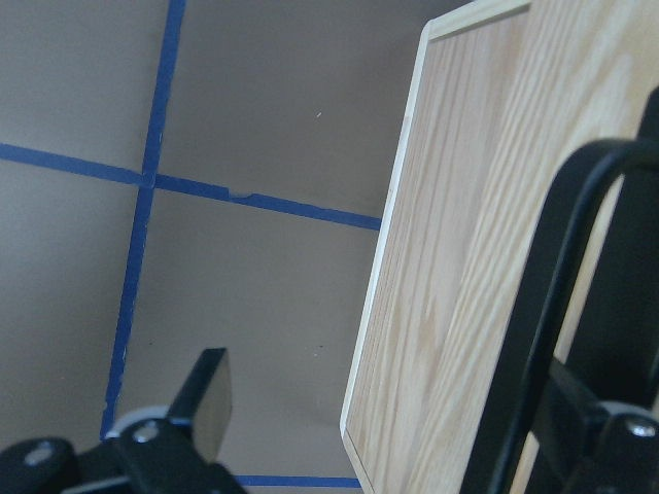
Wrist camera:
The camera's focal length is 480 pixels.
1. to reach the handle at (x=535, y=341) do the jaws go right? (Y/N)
Y
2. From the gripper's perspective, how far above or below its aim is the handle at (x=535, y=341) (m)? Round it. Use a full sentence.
The end-effector-frame vertical offset from the gripper line to the handle at (x=535, y=341) comes out to 0.02 m up.
